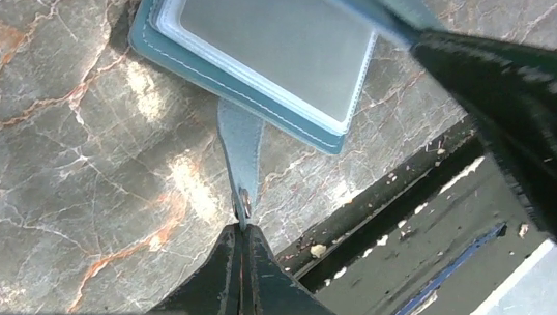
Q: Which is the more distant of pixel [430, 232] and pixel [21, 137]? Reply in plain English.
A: In terms of distance to the camera, between pixel [430, 232] and pixel [21, 137] the larger belongs to pixel [430, 232].
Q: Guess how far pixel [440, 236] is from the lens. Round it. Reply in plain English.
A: The distance from the camera to pixel [440, 236] is 29 cm.
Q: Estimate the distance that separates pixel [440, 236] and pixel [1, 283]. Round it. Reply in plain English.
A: Taking depth into account, pixel [440, 236] and pixel [1, 283] are 25 cm apart.
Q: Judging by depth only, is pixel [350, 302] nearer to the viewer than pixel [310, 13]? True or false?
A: False
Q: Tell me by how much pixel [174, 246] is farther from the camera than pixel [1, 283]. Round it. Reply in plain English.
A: The depth gap between pixel [1, 283] and the farther pixel [174, 246] is 4 cm.
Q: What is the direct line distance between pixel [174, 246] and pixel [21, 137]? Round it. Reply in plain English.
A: The 3D distance between pixel [174, 246] and pixel [21, 137] comes to 7 cm.
